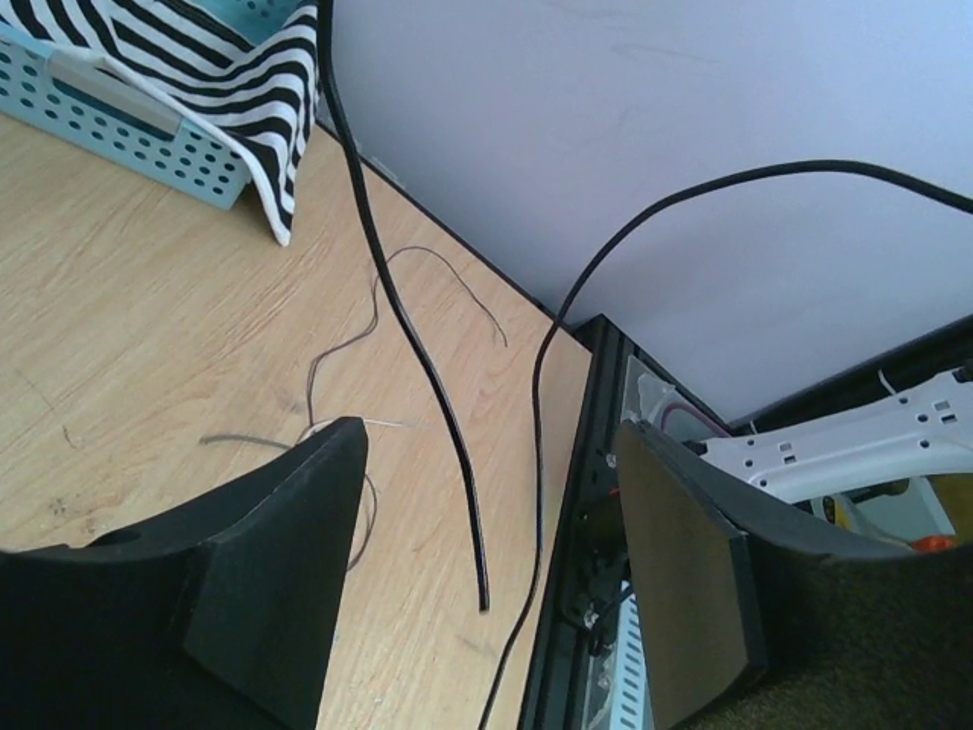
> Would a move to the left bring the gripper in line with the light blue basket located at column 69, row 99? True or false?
True.
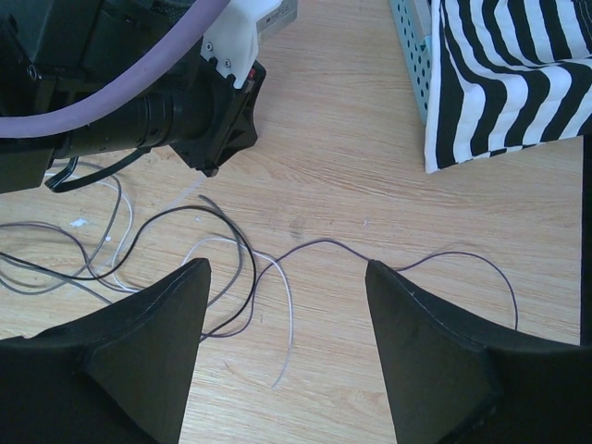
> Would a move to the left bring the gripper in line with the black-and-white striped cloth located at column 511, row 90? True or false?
False.
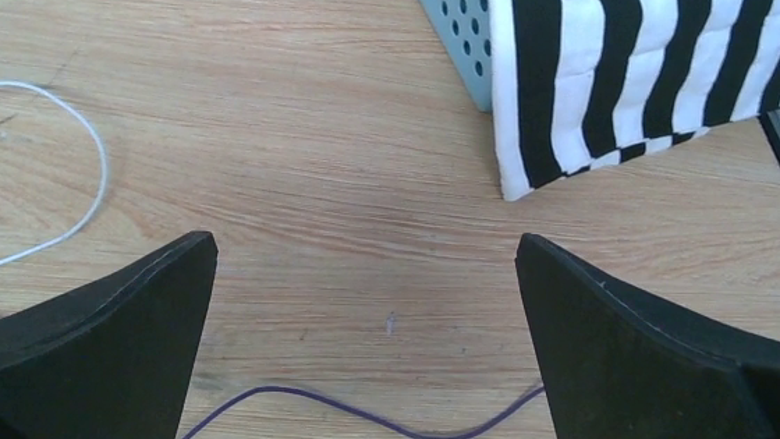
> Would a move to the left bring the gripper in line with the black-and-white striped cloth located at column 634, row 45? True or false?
False.
